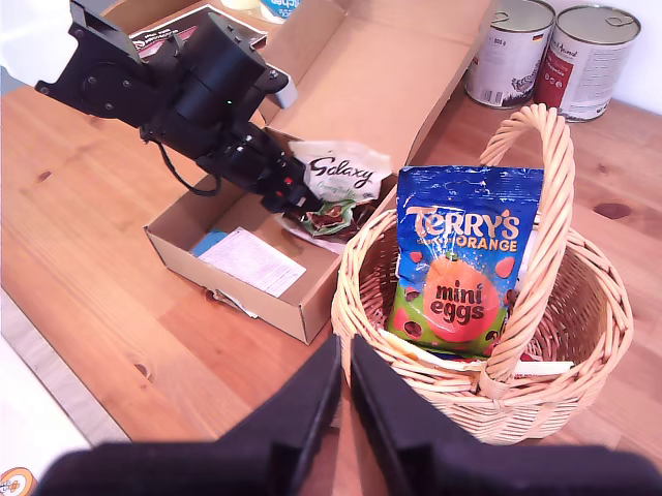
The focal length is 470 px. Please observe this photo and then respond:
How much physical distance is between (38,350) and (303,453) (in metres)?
0.502

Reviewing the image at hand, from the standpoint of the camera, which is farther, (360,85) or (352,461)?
(360,85)

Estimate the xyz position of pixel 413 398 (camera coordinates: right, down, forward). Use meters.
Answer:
(0.015, 0.030, 0.094)

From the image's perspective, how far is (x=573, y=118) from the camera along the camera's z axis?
654mm

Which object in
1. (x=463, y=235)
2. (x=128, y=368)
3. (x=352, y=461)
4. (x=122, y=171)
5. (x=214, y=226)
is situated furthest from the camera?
(x=122, y=171)

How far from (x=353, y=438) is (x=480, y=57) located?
1.724 feet

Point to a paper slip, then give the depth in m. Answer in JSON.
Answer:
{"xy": [249, 264], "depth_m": 0.523}

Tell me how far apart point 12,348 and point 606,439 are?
0.565 m

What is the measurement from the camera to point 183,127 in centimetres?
37.7

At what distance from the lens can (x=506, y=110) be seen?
26.97 inches

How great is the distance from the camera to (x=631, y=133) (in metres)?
0.635

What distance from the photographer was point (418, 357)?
12.44 inches

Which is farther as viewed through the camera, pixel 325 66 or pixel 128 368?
pixel 325 66

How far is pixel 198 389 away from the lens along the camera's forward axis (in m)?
0.440

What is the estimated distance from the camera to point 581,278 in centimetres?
38.2

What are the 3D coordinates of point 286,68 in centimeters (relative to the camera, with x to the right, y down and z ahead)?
(-6.4, -22.5, 57.9)

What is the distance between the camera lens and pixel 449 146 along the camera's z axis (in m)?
0.641

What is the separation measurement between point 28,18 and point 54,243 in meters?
0.330
